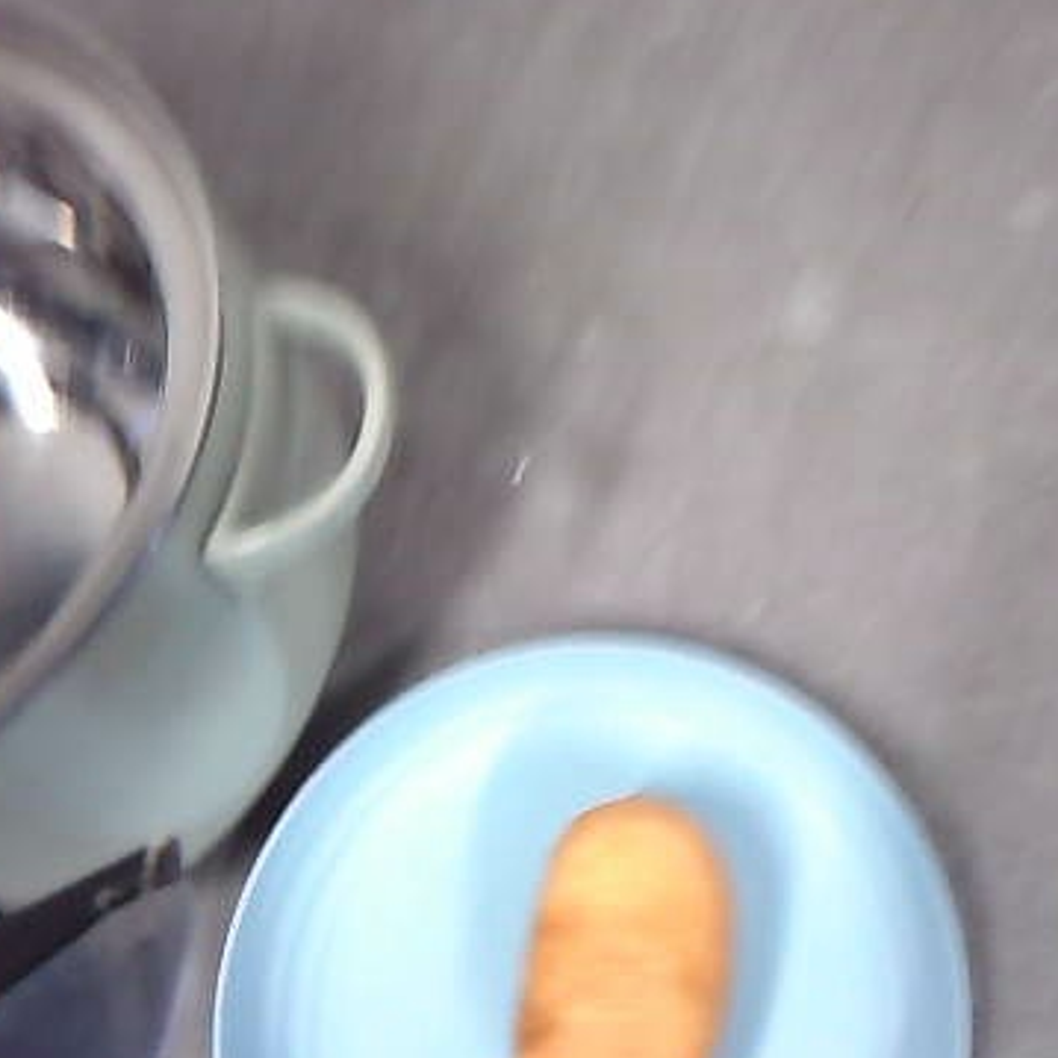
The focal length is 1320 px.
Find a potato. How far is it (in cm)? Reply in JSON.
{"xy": [629, 959], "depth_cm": 32.4}
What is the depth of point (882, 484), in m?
0.432
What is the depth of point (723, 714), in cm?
39.0
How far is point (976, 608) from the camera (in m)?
0.414
